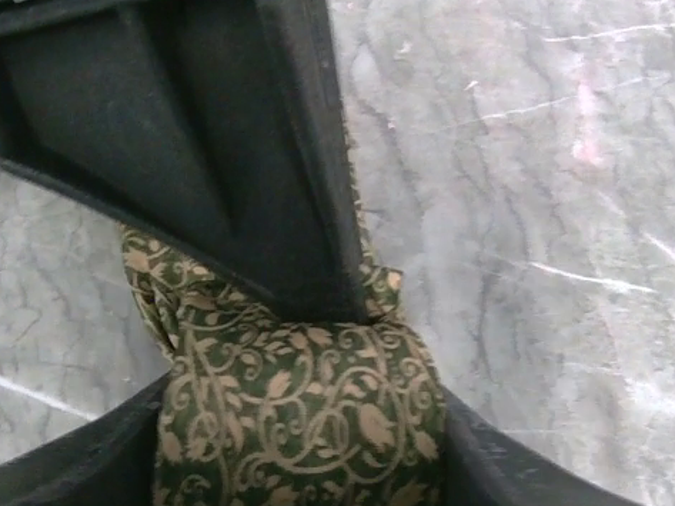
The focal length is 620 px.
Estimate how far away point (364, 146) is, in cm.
16.8
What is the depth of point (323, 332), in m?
0.13
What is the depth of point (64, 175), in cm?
11.7
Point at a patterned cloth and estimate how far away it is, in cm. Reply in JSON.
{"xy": [300, 425], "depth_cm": 11.1}
